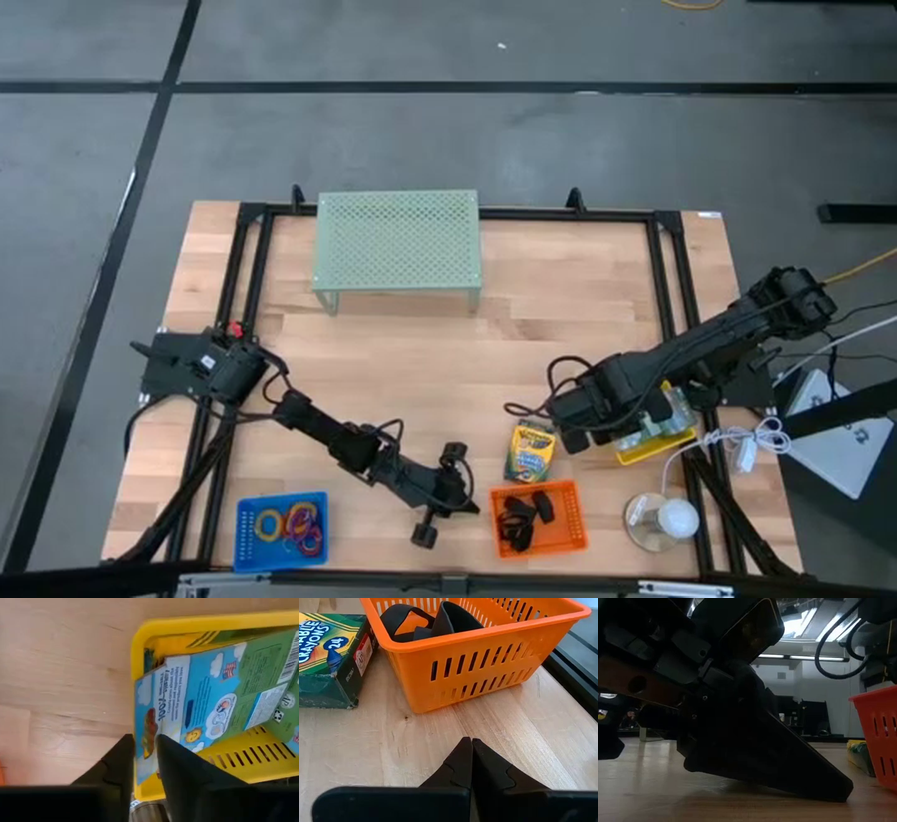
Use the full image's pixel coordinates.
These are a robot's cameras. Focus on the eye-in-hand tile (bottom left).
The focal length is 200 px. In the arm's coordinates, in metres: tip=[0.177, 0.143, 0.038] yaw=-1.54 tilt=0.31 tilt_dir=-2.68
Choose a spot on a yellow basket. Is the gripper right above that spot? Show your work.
Yellow basket: pixel (203, 626)
Spot straight below the gripper: (148, 743)
Error right in the image ≈ 0.022 m
Error up in the image ≈ 0.057 m
Image right, in the arm's axes = (cos(yaw), sin(yaw)) = (cos(-1.54), sin(-1.54)) = (0.031, -1.000)
Image up, in the arm's axes = (-sin(yaw), cos(yaw)) = (1.000, 0.031)
Move = error right × image right + error up × image up = 0.022 × (0.031, -1.000) + 0.057 × (1.000, 0.031) = (0.058, -0.020) m
Goal = tip + move = (0.177, 0.143) + (0.058, -0.020) = (0.235, 0.123) m
Distance to move = √(0.058² + (-0.020)²) = 0.061 m
Lined up (within 0.02 m)? 0.061 ≥ 0.02, so no
